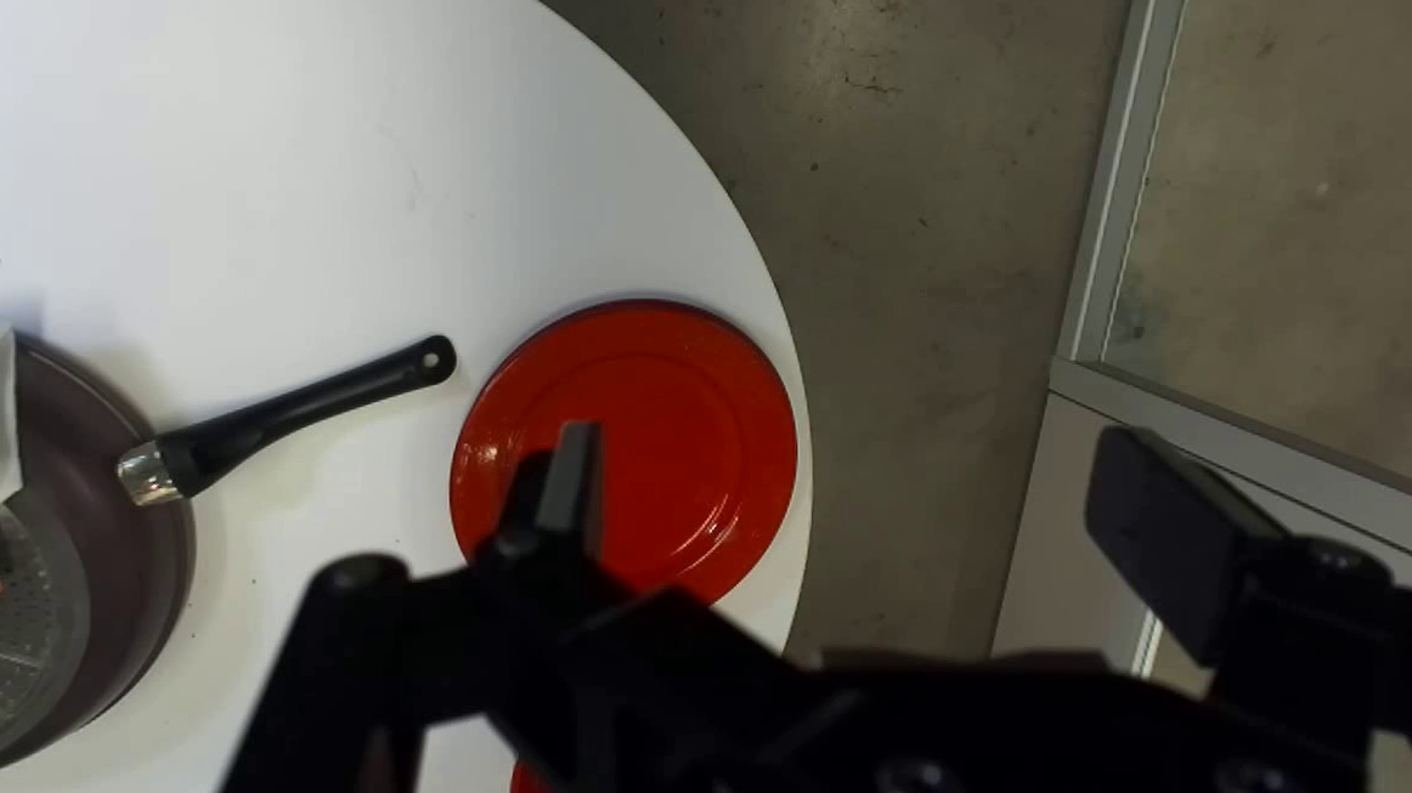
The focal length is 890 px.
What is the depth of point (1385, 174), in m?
1.871
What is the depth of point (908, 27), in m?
1.338
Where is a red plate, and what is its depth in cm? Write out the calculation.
Position in the image: (687, 429)
Edges: (469, 410), (795, 471)
Size in the image = sqrt((795 - 469)^2 + (471 - 410)^2) = 332 px
Physical size ≈ 21.6 cm
Distance from the camera = focal length * physical size / size in the image = 890 * 21.6 / 332 = 57.9 cm
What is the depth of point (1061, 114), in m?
1.453
